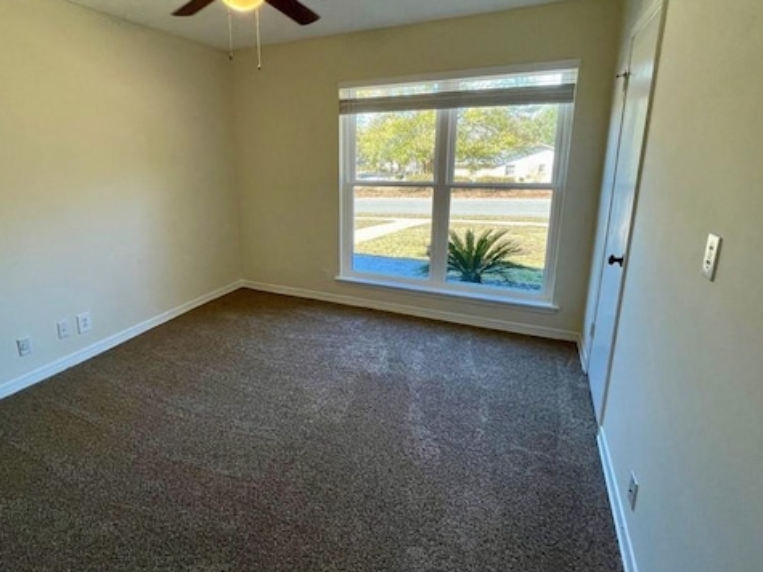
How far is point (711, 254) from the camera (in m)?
1.03
